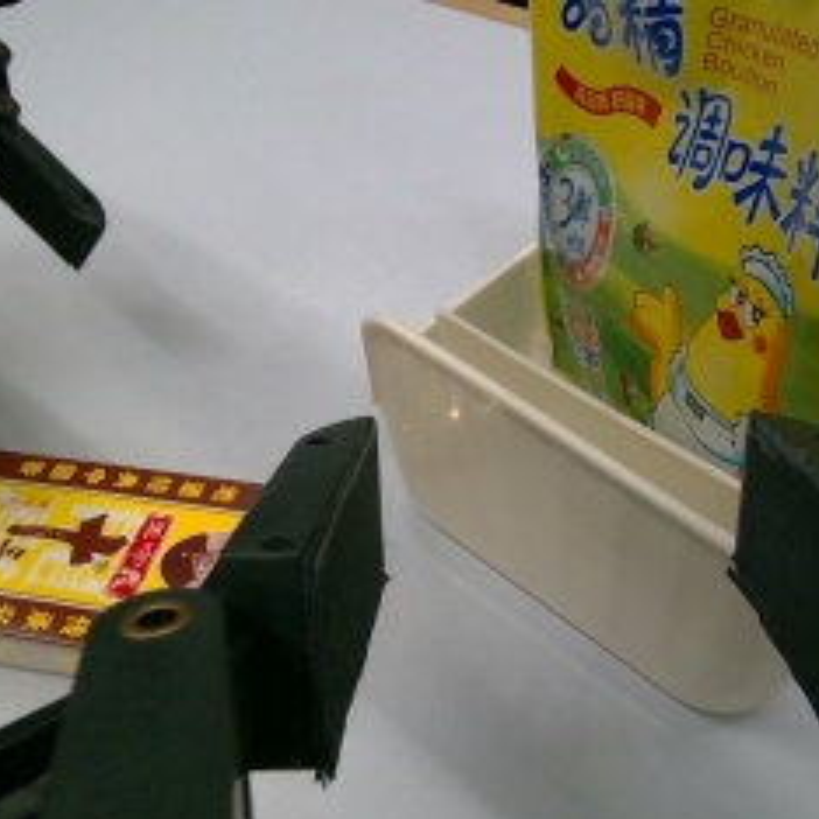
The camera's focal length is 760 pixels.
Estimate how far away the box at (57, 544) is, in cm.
22.7
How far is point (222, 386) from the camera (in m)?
0.293
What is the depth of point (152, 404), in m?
0.287
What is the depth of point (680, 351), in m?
0.181
